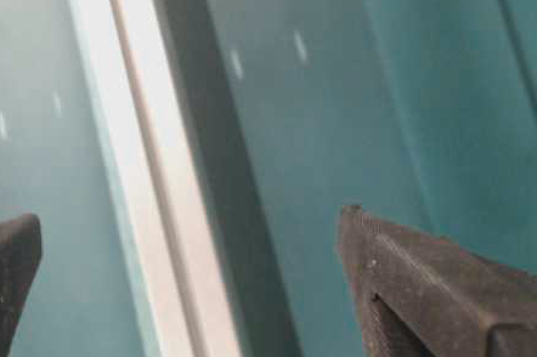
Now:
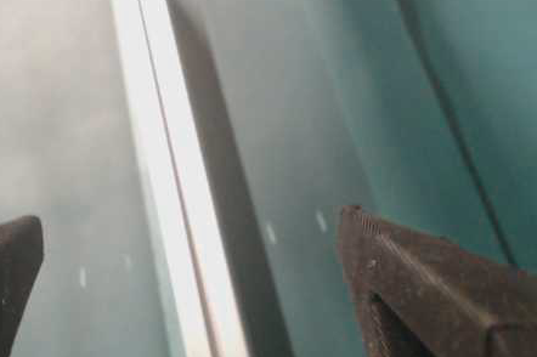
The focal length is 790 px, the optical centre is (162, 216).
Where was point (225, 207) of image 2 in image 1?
[181, 34]
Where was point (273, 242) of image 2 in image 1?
[243, 82]
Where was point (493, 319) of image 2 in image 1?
on the gripper
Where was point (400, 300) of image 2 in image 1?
on the gripper
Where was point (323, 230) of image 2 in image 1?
[305, 65]
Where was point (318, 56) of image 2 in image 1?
out of view
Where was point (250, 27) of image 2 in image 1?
out of view
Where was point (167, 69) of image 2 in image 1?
out of view
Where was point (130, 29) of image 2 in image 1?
out of view
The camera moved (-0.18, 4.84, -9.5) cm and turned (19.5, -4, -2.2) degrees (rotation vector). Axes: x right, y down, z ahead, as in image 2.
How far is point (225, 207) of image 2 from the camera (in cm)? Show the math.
Same point in image 1: (181, 34)
Lens distortion: small
Corrected for the turn = (181, 34) rotated by (-19.5, 4, 2.2) degrees = (238, 308)
Shift in y = 308 - 207 = 101 px
Pixels from centre = 308 - 216 = 92 px
Depth = (focal length * move down - pixels from centre * move ahead) / shift = (790 * 4.84 - 92 * (-9.5)) / 101 = (3823.6 - (-874)) / 101 = 4697.6 / 101 = 46.5 cm
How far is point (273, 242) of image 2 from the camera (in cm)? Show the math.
Same point in image 1: (243, 82)
Lens distortion: small
Corrected for the turn = (243, 82) rotated by (-19.5, 4, 2.2) degrees = (300, 358)
Shift in y = 358 - 242 = 116 px
Pixels from centre = 358 - 216 = 142 px
Depth = (focal length * move down - pixels from centre * move ahead) / shift = (790 * 4.84 - 142 * (-9.5)) / 116 = (3823.6 - (-1349)) / 116 = 5172.6 / 116 = 44.6 cm
